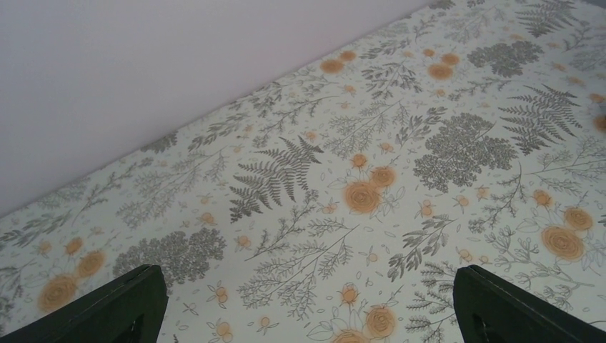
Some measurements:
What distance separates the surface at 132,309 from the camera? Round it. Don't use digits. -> eight centimetres
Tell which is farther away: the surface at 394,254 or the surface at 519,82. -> the surface at 519,82
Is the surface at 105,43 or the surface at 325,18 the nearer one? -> the surface at 105,43
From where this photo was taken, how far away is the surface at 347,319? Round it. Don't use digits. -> thirty centimetres
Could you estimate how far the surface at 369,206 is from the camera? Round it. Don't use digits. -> thirty-eight centimetres
